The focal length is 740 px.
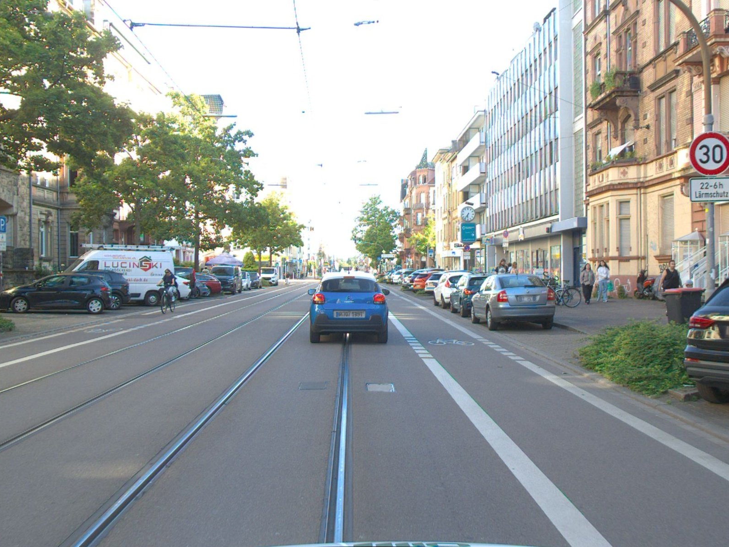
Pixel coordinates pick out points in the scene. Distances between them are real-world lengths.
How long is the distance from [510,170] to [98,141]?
40.5m

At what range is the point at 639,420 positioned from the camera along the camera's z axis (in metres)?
7.97

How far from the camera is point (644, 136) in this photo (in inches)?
1230

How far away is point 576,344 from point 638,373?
5458mm

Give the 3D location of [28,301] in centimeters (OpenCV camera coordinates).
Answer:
(-1231, 97, 2706)

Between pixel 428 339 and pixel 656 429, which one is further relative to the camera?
pixel 428 339

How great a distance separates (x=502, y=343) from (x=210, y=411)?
955 centimetres

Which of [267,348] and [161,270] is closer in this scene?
[267,348]

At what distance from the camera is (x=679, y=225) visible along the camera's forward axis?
27981 millimetres

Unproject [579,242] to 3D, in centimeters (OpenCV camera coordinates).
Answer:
(1246, -171, 4247)

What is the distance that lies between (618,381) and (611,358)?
892mm

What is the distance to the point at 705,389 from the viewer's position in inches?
344

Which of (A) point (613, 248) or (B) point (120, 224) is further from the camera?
(B) point (120, 224)

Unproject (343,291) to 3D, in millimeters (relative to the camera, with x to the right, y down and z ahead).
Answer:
(-427, 356, 15249)

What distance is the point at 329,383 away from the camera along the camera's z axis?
1003 centimetres

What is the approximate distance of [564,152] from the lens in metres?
43.9

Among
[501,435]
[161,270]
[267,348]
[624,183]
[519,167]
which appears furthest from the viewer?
[519,167]

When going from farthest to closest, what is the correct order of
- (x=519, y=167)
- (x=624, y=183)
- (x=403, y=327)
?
(x=519, y=167)
(x=624, y=183)
(x=403, y=327)

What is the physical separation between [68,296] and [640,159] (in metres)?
23.7

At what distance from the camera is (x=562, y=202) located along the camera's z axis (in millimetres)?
43918

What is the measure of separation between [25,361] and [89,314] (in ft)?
49.2

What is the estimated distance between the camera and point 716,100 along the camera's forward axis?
25.2m

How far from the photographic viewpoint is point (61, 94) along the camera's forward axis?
17552 millimetres
